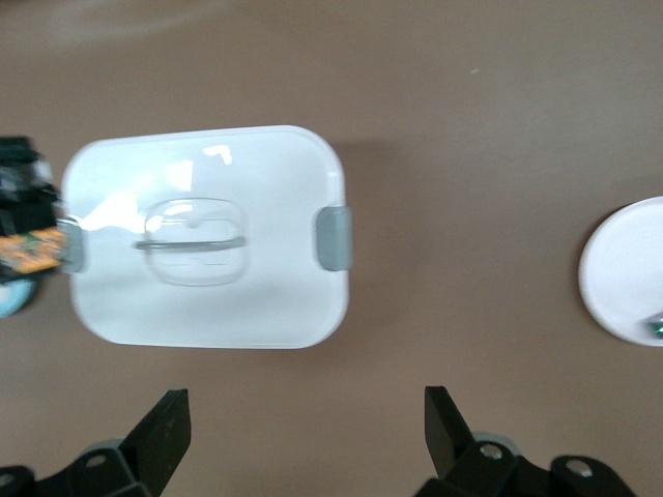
What distance separates the held switch located at (30, 252) from the camera? In inches, please. Answer: approx. 13.8 inches
What distance separates the lid located at (260, 300) from the camera? In inches, please. Answer: approx. 17.4 inches
What distance separates the spot at pixel (404, 65) from the camera? In inches, please. Answer: approx. 20.9 inches
What distance separates the spot at pixel (548, 455) from the camera? In inches, please. Answer: approx. 21.4 inches
